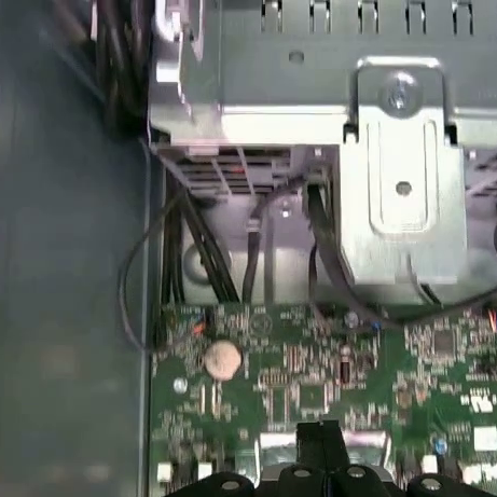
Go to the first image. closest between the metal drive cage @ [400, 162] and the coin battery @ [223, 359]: metal drive cage
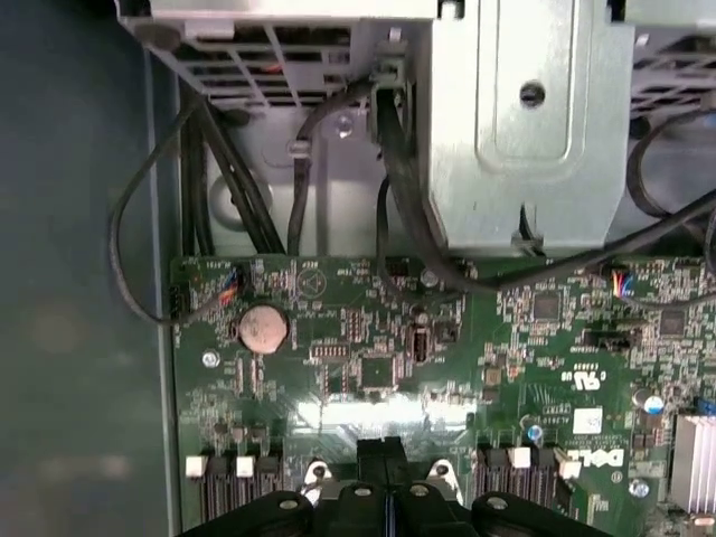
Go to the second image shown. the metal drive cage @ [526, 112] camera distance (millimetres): 104
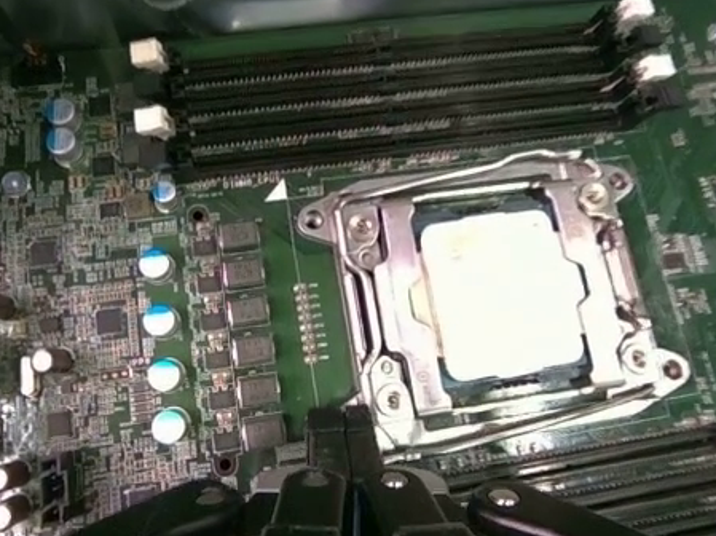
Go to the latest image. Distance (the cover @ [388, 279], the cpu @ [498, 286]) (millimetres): 30
